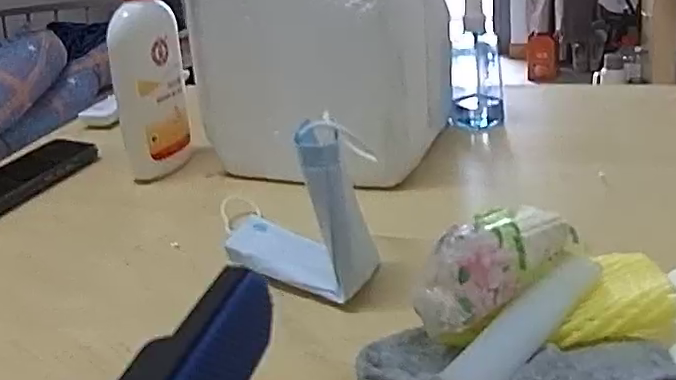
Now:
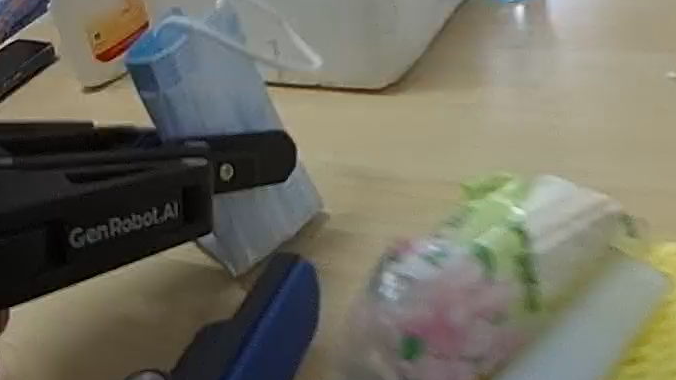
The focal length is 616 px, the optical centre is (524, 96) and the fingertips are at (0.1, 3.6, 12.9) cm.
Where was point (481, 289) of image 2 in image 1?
[497, 250]
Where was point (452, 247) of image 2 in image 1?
[480, 227]
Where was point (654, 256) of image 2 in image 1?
[591, 259]
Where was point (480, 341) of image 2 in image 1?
[497, 280]
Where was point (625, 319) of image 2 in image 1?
[576, 283]
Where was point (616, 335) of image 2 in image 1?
[571, 290]
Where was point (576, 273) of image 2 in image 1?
[545, 258]
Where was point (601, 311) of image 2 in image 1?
[561, 278]
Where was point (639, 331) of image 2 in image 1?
[584, 293]
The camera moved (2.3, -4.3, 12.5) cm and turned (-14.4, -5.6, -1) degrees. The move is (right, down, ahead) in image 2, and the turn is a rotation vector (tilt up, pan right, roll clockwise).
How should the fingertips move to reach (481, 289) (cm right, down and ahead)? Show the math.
In image 1: (497, 250)
Lens distortion: small
With the camera's turn undone = (497, 250) rotated by (14.4, 5.6, 1) degrees = (556, 92)
Shift in y = 92 - 289 = -197 px
Pixels from centre = 92 - 96 = -4 px
Depth = (focal length · move down - pixels from centre · move ahead) / shift = (616 · (-4.3) - (-4) · 12.5) / (-197) = (-2648.8 - (-50)) / (-197) = -2598.8 / (-197) = 13.2 cm
Right of the camera ≈ -1.0 cm
Down from the camera ≈ 4.3 cm
Offset = (right, down, depth) - fingertips = (-1.0, 4.3, 13.2) - (0.1, 3.6, 12.9) = (-1.1, 0.7, 0.3) cm
Would the fingertips close on that exact spot? yes
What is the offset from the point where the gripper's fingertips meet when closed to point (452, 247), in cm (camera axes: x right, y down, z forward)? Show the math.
In image 1: (480, 227)
Lens distortion: small
With the camera's turn undone = (480, 227) rotated by (14.4, 5.6, 1) degrees = (540, 70)
Shift in y = 70 - 247 = -177 px
Pixels from centre = 70 - 96 = -26 px
Depth = (focal length · move down - pixels from centre · move ahead) / shift = (616 · (-4.3) - (-26) · 12.5) / (-177) = (-2648.8 - (-325)) / (-177) = -2323.8 / (-177) = 13.1 cm
Right of the camera = (x - centre x) · depth / focal length = (452 - 524) · 13.1 / 616 = -1.5 cm
Down from the camera = (y - centre y) · depth / focal length = (247 - 96) · 13.1 / 616 = 3.2 cm
Offset = (right, down, depth) - fingertips = (-1.5, 3.2, 13.1) - (0.1, 3.6, 12.9) = (-1.6, -0.4, 0.2) cm
Would the fingertips close on that exact spot? yes
